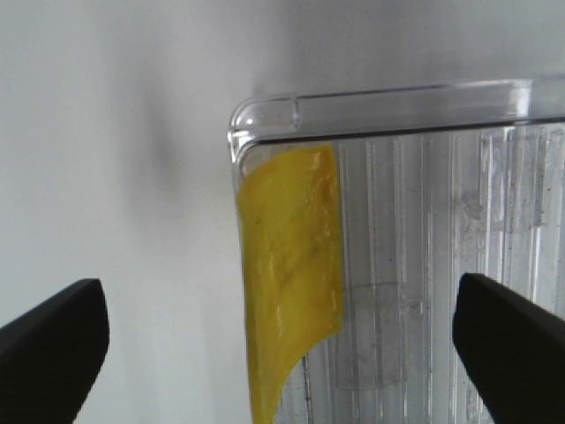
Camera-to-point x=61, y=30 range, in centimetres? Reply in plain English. That's 16.7 centimetres.
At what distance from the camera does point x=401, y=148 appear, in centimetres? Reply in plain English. Around 17.7 centimetres.
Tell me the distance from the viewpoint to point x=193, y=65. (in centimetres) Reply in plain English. Looks like 16.9 centimetres.
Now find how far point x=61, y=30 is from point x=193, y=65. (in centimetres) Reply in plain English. Close to 5.1 centimetres.
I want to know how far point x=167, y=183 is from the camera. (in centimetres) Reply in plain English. I'd say 18.0 centimetres.
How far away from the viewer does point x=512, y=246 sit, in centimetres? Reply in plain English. It's about 18.6 centimetres away.
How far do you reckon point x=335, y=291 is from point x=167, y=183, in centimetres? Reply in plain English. The distance is about 8.4 centimetres.
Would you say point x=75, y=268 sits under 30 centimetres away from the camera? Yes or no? yes
